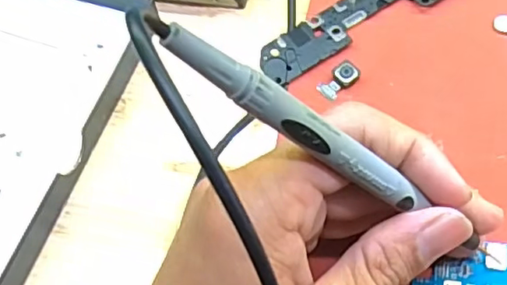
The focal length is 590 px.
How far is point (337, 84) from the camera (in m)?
0.257
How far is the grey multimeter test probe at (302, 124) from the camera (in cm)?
17.3
